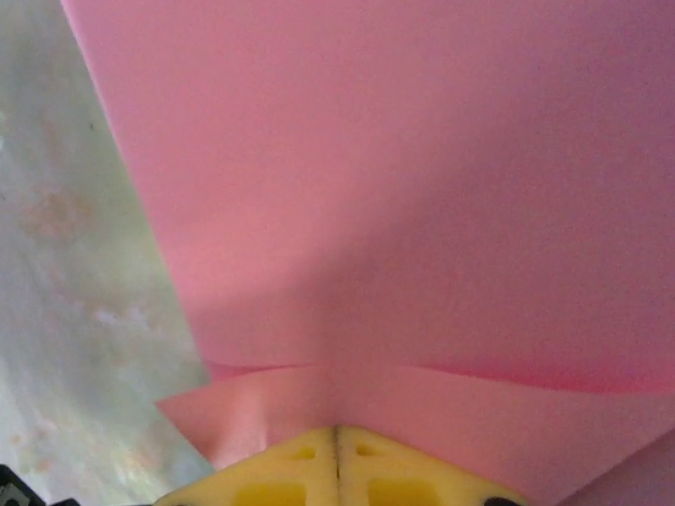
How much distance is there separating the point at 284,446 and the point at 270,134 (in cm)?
5.2

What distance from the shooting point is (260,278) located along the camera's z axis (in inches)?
3.58

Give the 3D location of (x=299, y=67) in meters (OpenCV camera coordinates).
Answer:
(-0.005, -0.026, 0.069)

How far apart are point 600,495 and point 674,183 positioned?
44 millimetres

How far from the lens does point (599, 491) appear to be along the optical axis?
0.213 ft

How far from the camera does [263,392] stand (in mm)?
102

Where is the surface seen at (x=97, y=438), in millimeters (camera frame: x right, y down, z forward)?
(-108, 83, 209)

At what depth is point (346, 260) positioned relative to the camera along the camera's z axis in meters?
0.076

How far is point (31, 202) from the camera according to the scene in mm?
161

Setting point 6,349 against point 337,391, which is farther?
point 6,349

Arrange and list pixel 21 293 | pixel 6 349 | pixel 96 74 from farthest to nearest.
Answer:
pixel 6 349, pixel 21 293, pixel 96 74

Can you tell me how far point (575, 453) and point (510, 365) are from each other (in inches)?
0.55

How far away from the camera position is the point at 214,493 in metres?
0.066

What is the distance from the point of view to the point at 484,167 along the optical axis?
0.187 ft

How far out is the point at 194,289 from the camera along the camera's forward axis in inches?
4.26

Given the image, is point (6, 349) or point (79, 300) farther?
point (6, 349)

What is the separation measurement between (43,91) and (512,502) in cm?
14.3
